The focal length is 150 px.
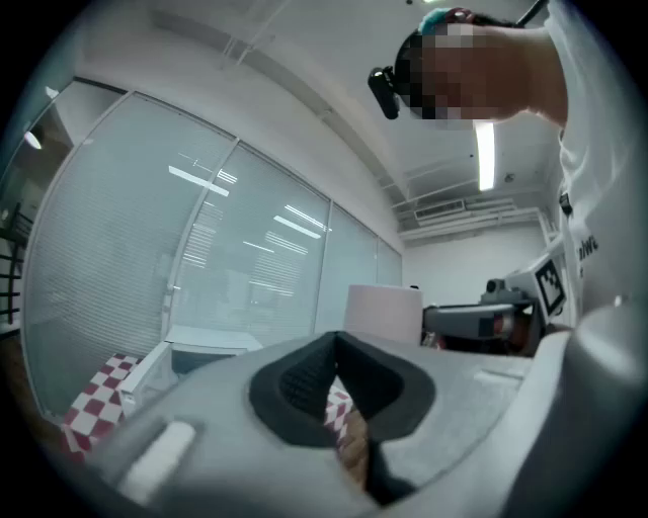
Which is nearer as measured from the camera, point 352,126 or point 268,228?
point 268,228

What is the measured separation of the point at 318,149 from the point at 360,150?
1046mm

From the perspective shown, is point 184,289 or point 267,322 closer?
point 184,289

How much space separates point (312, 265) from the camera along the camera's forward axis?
1.57 metres

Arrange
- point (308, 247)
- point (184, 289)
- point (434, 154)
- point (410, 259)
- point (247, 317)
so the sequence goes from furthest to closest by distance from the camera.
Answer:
point (410, 259), point (434, 154), point (308, 247), point (247, 317), point (184, 289)

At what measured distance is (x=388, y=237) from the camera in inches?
117.85

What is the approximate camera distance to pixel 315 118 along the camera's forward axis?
1835 mm

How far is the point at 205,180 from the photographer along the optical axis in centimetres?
89.9

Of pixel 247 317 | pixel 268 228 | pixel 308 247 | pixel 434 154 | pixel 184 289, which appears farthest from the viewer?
pixel 434 154

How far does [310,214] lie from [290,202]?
0.27 m

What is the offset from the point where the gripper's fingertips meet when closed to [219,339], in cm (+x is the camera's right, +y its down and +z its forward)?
(-64.0, 43.1, 62.3)

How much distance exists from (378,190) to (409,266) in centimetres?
194.2

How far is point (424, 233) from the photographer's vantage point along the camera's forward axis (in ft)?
10.18

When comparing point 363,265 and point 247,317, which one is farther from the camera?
point 363,265

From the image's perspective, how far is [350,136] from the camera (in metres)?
2.15

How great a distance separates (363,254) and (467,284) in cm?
251.8

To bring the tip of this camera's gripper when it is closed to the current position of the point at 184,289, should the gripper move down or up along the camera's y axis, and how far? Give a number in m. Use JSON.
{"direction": "down", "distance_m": 0.157}

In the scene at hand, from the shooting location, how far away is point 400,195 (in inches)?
126.75

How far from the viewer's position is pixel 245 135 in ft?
3.65

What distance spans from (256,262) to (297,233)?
50.3cm

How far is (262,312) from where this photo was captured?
1.15m

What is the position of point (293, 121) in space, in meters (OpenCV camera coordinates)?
(-0.419, -1.734, 1.541)

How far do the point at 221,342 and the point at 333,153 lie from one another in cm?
254.7

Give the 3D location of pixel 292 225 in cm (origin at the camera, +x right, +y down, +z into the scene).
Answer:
(-33.1, -32.0, 145.2)

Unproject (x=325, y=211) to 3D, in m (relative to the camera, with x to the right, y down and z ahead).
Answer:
(-0.007, -0.557, 1.801)

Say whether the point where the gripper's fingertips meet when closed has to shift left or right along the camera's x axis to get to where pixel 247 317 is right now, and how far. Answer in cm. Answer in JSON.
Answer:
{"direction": "left", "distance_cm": 61.1}

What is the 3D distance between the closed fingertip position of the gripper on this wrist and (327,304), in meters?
1.62
